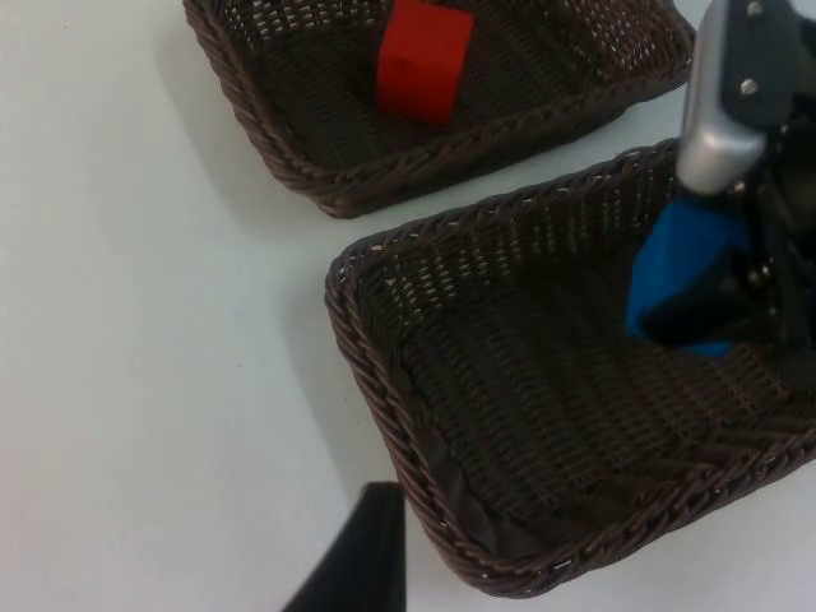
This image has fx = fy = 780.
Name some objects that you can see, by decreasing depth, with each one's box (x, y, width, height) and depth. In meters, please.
1. brown wicker basket: [184, 0, 510, 217], 0.521 m
2. red cube: [377, 0, 97, 126], 0.471 m
3. brown wicker basket: [326, 143, 490, 454], 0.417 m

